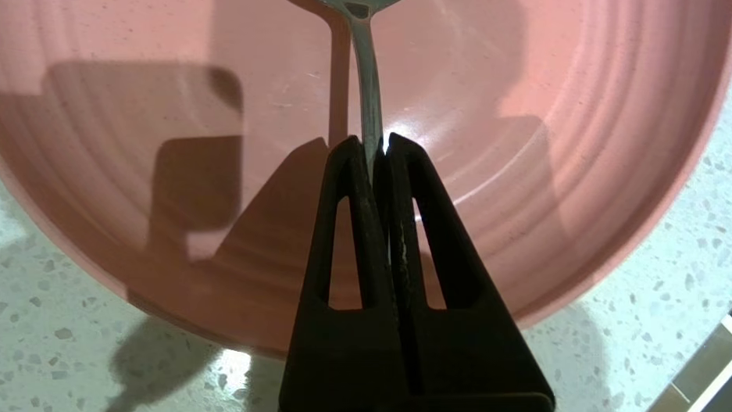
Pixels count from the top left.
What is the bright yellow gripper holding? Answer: The gripper is black; it holds a metal utensil.
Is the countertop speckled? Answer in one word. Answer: Yes
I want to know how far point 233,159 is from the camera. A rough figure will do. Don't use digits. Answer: Fourteen centimetres
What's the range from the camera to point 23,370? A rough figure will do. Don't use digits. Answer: Thirteen centimetres
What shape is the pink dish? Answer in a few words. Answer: Round, with a curved rim.
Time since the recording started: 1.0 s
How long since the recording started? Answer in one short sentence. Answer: It has been 1.0 s since the recording started.
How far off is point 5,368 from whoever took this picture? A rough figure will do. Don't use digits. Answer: Thirteen centimetres
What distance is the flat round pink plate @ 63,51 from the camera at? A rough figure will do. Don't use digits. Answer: Twelve centimetres
